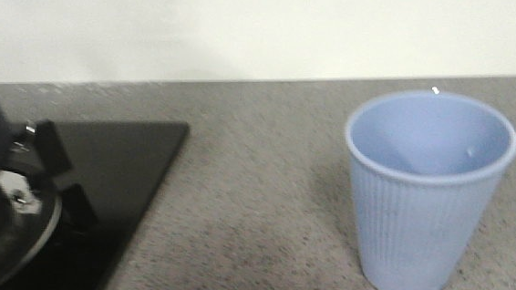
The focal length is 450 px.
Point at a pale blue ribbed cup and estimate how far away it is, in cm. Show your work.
Location: (432, 153)
Opposite edges: (426, 91), (447, 279)
Span in the image = sqrt((447 - 426)^2 + (279 - 91)^2) = 189 px
Real span ≈ 11.1 cm
Distance from the camera = focal length * real span / span in the image = 450 * 11.1 / 189 = 26.4 cm
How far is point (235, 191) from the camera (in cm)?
37.1
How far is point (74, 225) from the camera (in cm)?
34.6
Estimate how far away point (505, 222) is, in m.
0.323
